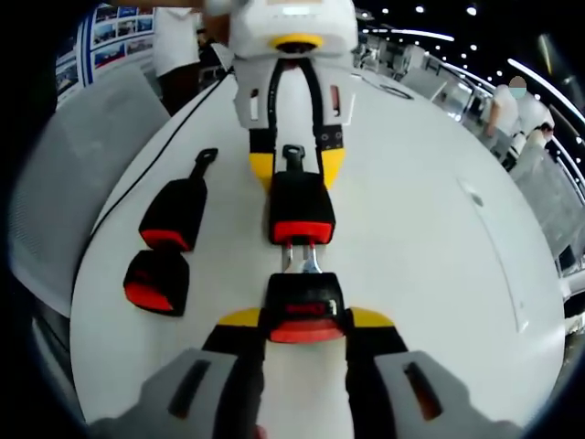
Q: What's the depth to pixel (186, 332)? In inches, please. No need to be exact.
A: 4in
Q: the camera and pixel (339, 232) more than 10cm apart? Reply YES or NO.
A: YES
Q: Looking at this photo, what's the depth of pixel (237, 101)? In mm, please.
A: 129mm
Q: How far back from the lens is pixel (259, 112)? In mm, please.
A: 136mm
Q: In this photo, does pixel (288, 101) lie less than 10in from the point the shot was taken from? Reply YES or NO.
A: NO
